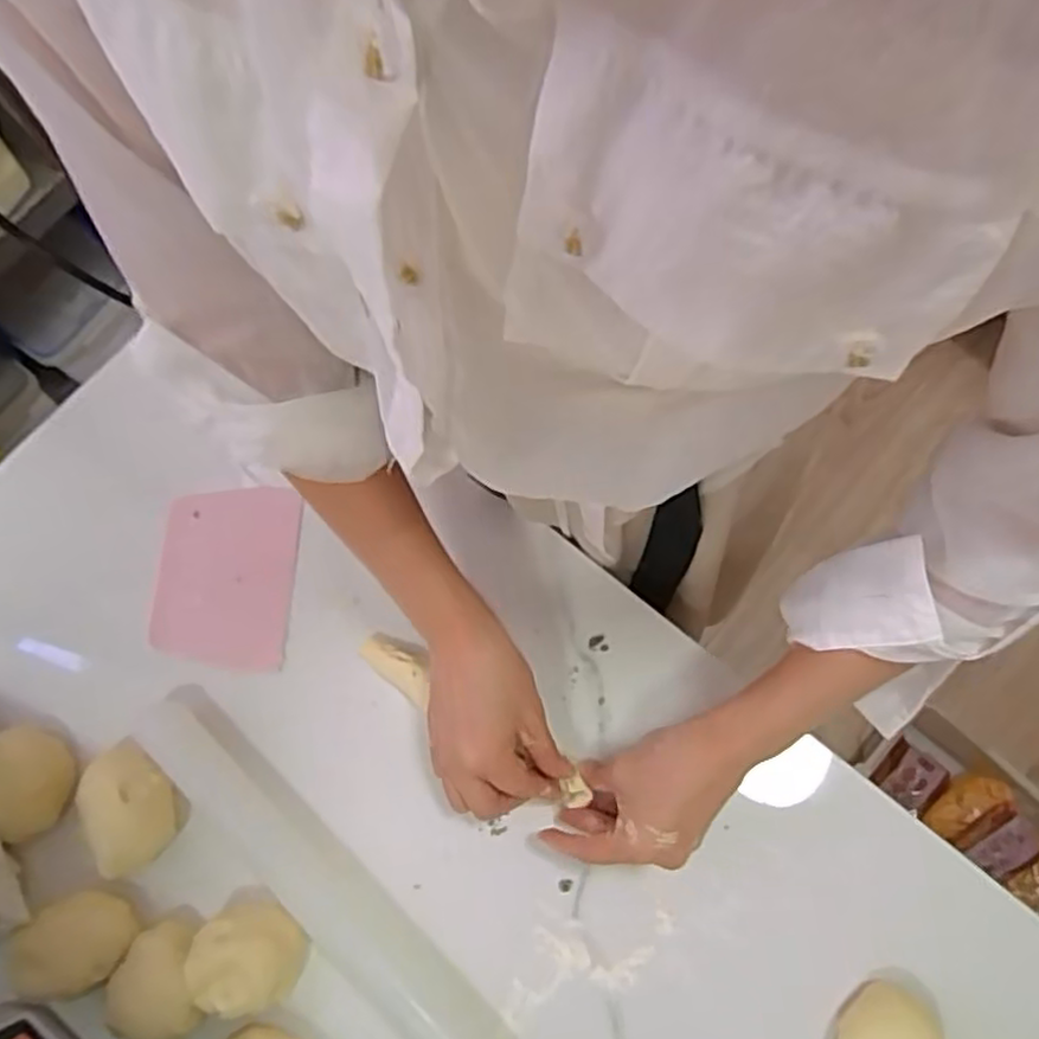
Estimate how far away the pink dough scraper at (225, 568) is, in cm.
55.5
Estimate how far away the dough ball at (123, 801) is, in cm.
50.3
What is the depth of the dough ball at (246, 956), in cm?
48.7
